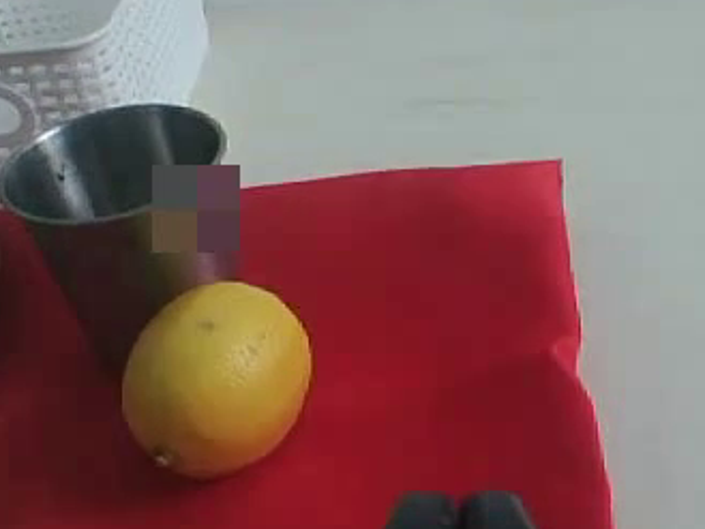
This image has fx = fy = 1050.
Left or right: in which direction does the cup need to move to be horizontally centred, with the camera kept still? right
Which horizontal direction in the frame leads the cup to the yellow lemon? right
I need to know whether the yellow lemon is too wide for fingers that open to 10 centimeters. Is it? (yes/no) no
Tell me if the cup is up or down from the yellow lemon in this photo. up
